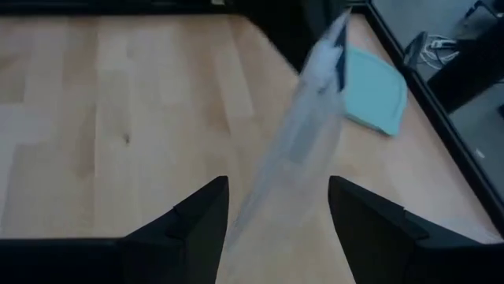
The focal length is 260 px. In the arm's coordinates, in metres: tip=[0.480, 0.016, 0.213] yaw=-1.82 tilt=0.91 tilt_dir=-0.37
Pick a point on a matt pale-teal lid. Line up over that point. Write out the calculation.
Matt pale-teal lid: pixel (374, 91)
Going straight down, the gripper lands at: (234, 256)
Error right in the picture ≈ 0.237 m
Error up in the picture ≈ 0.271 m
Picture right, in the arm's axes = (cos(yaw), sin(yaw)) = (cos(-1.82), sin(-1.82)) = (-0.247, -0.969)
Picture up, in the arm's axes = (-sin(yaw), cos(yaw)) = (0.969, -0.247)
Move = error right × picture right + error up × picture up = 0.237 × (-0.247, -0.969) + 0.271 × (0.969, -0.247) = (0.204, -0.297) m
New position = tip + move = (0.480, 0.016) + (0.204, -0.297) = (0.684, -0.281) m
Distance to move = √(0.204² + (-0.297)²) = 0.360 m
Lined up already (within 0.02 m)? 0.360 ≥ 0.02, so no
